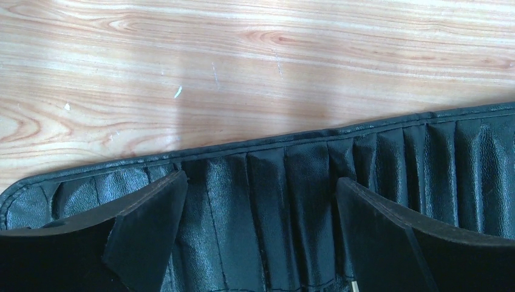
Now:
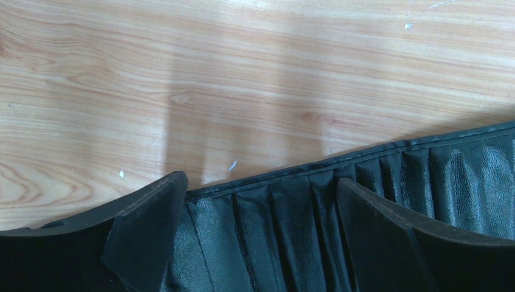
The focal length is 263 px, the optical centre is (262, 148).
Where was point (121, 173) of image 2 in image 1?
[66, 106]
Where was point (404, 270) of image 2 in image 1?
on the gripper
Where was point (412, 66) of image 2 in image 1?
out of view
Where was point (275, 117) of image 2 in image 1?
[218, 38]
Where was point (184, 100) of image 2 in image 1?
[124, 25]
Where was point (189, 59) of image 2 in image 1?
out of view
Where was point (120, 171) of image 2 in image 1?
[66, 104]
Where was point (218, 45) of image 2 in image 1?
out of view
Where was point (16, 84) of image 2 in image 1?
out of view
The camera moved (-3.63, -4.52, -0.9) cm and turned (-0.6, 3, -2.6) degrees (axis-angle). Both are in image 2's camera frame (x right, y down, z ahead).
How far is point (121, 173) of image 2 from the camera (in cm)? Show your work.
Same point in image 1: (66, 106)
Lens distortion: small
Corrected for the turn = (66, 106) rotated by (0.6, -3, 2.6) degrees = (46, 92)
Parallax in y = 92 - 173 = -81 px
Pixels from centre = 92 - 148 = -56 px
Depth = (focal length * move down - pixels from centre * move ahead) / parallax = (263 * (-4.52) - (-56) * (-0.9)) / (-81) = (-1188.76 - 50.4) / (-81) = -1239.16 / (-81) = 15.3 cm
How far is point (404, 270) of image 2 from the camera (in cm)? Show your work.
Same point in image 1: it moves with the camera, so can't triangulate
Estimated depth ≈ 7.7 cm
